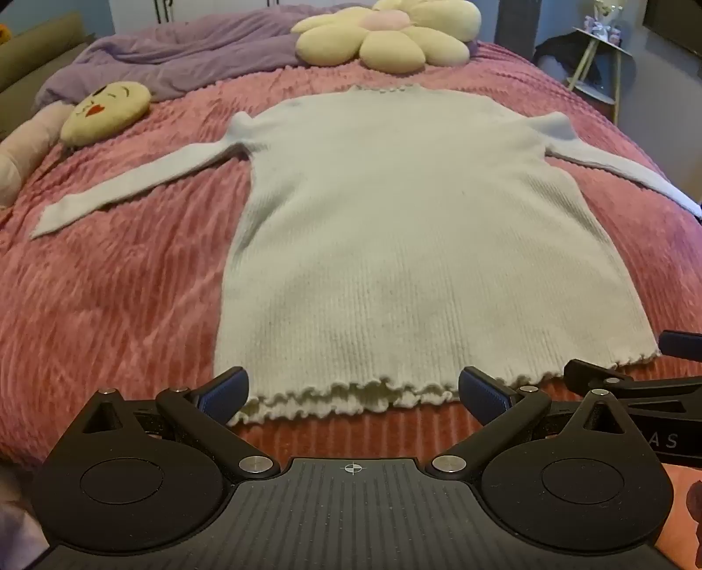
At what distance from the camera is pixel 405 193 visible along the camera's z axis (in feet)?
1.027

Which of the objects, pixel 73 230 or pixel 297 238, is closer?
pixel 297 238

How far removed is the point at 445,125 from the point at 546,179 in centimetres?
17.3

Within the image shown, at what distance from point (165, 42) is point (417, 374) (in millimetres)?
1445

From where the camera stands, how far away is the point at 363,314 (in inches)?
9.25

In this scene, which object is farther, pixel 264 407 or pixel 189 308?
pixel 189 308

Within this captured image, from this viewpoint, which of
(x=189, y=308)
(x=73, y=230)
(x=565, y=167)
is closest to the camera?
(x=189, y=308)

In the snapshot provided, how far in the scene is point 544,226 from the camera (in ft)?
0.936

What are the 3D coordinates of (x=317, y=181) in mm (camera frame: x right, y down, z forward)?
(-35, -110, 321)

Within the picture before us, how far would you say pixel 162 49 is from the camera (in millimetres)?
748

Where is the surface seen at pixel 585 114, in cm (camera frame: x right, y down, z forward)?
(51.9, -38.9, 51.4)

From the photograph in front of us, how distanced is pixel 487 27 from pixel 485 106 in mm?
3769

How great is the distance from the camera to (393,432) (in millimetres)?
200

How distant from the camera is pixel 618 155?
420 millimetres

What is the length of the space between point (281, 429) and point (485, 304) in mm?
178

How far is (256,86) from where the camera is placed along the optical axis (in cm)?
59.2

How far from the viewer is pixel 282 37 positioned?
0.683 metres

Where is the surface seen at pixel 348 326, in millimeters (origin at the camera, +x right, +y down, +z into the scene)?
(-3, 26, 229)

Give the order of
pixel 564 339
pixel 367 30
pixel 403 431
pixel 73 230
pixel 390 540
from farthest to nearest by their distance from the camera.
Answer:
pixel 367 30 > pixel 73 230 > pixel 564 339 > pixel 403 431 > pixel 390 540

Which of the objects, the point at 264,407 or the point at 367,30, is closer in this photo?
the point at 264,407

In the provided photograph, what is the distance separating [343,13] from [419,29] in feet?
0.901

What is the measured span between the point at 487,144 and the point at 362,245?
257 millimetres

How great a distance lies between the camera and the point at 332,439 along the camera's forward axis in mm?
198
